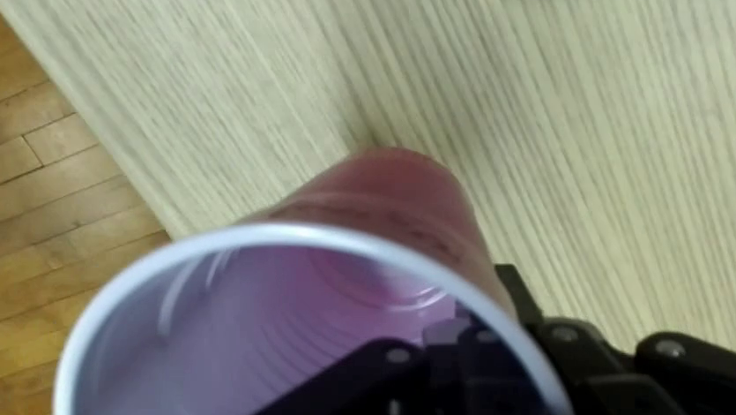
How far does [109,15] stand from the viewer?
0.771 feet

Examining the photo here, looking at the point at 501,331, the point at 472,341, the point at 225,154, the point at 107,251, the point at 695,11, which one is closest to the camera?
the point at 501,331

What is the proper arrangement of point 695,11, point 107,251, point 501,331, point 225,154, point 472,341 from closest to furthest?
1. point 501,331
2. point 472,341
3. point 695,11
4. point 225,154
5. point 107,251

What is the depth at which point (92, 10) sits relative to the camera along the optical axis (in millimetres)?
235

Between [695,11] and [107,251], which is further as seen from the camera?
[107,251]

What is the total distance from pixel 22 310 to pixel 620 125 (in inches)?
46.99

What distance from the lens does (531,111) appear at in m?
0.244

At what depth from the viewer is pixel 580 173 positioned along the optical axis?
0.253m

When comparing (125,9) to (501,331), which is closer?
(501,331)

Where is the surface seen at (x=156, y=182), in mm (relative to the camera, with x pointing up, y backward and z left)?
(10, -264, 86)

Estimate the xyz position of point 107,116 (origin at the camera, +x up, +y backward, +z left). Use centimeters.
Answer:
(3.5, -25.2, 10.0)

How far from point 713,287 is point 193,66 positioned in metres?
0.230

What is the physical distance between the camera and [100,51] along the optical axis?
241 mm

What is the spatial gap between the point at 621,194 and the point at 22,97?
97.6 centimetres

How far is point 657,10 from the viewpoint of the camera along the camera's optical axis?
22.6 centimetres

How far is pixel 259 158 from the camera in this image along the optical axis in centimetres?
25.8

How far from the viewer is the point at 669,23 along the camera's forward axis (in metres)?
0.227

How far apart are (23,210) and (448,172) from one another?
40.64 inches

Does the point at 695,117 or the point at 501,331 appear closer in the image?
the point at 501,331

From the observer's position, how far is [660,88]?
237 millimetres

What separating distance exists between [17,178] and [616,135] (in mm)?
1042

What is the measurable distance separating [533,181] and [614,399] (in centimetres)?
16.6

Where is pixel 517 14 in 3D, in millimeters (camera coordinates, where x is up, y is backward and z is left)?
(67, -229, -52)
